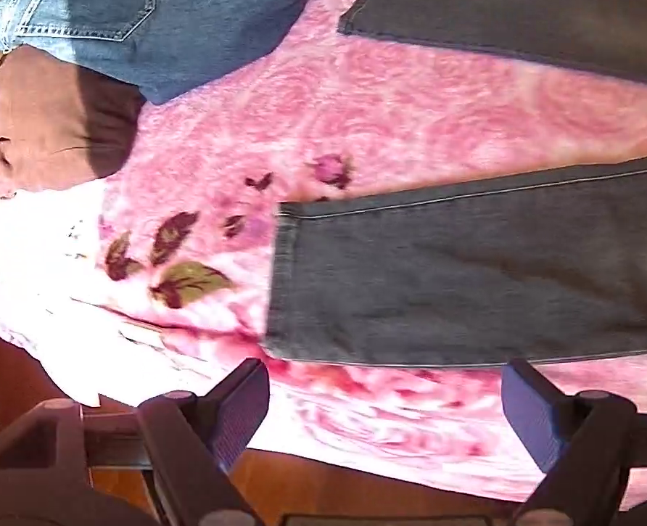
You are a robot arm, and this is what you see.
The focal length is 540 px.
please estimate depth for the point at x=579, y=236
Give it in inches. 16.5 in
Is the point at x=606, y=67 farther from the camera than the point at x=563, y=503? True or false? True
Quick one: depth of the point at x=34, y=107 (inches)? 23.3 in
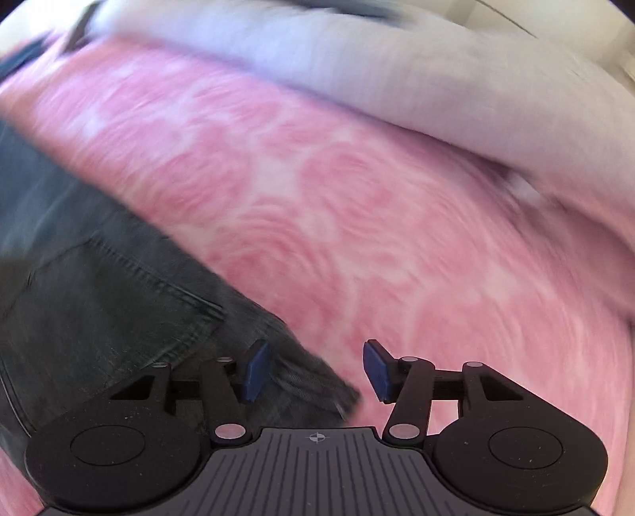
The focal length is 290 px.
please estimate depth for the point at x=174, y=64
Give it in inches. 14.8 in
Quick one: depth of the point at x=434, y=310 (inches)? 11.2 in
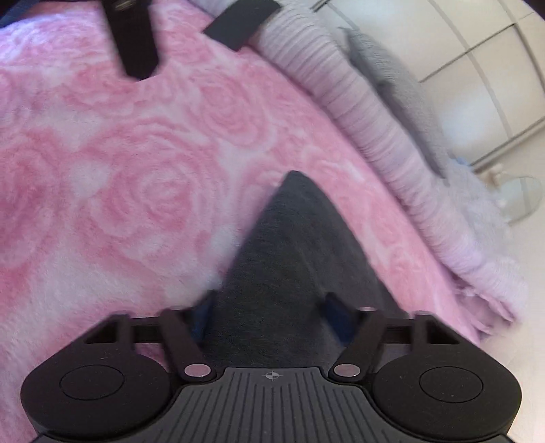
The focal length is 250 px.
please estimate depth for the point at x=453, y=100
Give it in inches. 49.3 in
Quick one: depth of the point at x=94, y=340 (inches)? 2.6 in
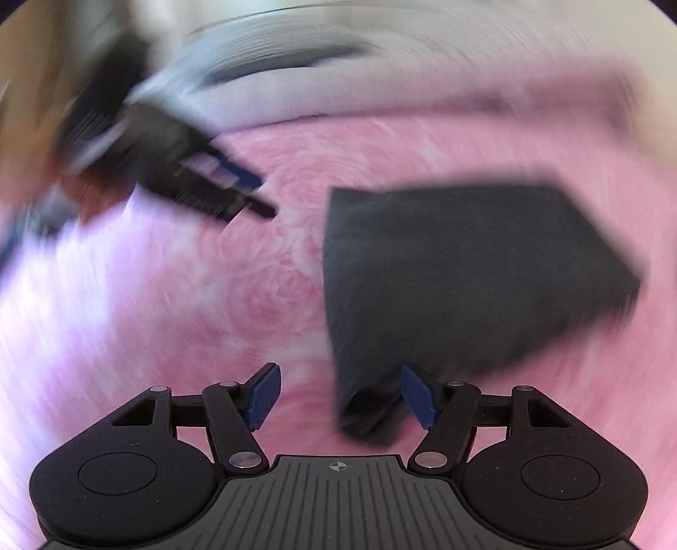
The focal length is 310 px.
please estimate depth for the point at x=344, y=66
Give it in inches. 17.3 in
Quick one: depth of the point at x=233, y=134 (inches)? 18.8 in
